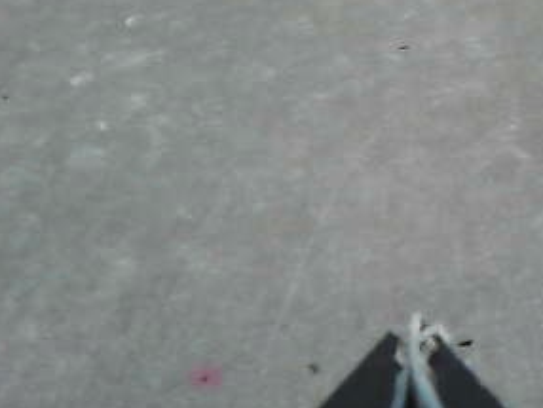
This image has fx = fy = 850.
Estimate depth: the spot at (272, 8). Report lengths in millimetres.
570 mm
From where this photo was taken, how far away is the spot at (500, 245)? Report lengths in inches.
13.0 in
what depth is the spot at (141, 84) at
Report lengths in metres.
0.505 m
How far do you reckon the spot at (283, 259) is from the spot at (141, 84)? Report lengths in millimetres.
195 mm
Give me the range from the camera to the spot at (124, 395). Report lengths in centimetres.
30.6 cm
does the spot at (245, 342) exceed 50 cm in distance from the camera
no
